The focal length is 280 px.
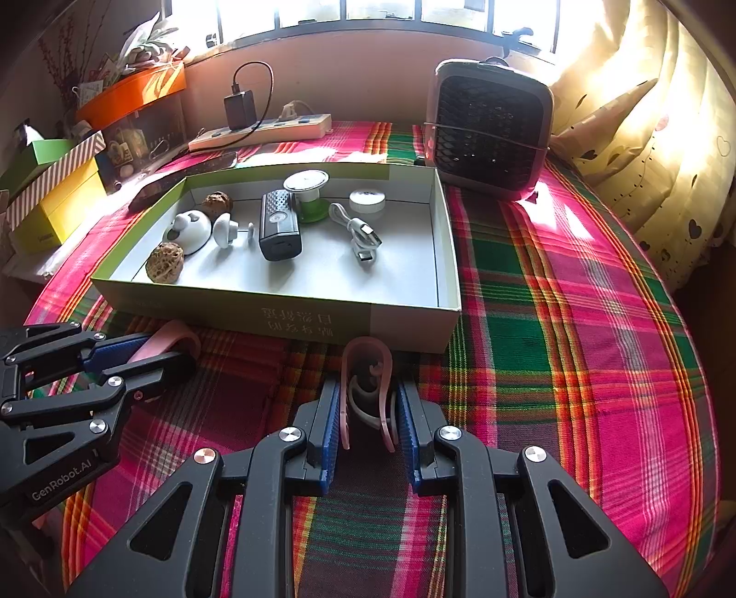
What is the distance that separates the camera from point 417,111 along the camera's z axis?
44.0 centimetres

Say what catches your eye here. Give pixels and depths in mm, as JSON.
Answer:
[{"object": "power strip", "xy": [261, 131], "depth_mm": 356}, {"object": "plaid cloth", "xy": [576, 294], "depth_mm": 165}, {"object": "open box", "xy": [322, 317], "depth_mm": 123}, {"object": "heater", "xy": [489, 127], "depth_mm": 189}]

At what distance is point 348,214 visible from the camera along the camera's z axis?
0.685 ft

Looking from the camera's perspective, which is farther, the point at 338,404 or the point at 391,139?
the point at 391,139

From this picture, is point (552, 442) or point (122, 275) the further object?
point (122, 275)

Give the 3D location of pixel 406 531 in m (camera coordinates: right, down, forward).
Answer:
(0.017, 0.089, 0.086)

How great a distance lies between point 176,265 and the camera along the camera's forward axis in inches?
6.42

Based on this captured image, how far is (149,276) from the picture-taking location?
0.508 feet

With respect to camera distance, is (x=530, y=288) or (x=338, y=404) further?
(x=530, y=288)

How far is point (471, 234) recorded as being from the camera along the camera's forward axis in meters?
0.203

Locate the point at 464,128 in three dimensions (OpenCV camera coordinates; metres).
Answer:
(0.087, -0.158, 0.199)

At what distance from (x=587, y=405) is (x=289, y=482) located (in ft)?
0.494

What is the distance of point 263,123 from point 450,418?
0.490 meters

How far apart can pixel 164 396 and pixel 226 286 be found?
0.264 feet

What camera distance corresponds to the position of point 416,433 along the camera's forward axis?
0.078 m

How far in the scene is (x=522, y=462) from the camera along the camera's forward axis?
0.202ft

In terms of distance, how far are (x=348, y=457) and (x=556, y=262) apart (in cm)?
20.4

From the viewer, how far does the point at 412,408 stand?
0.091 metres
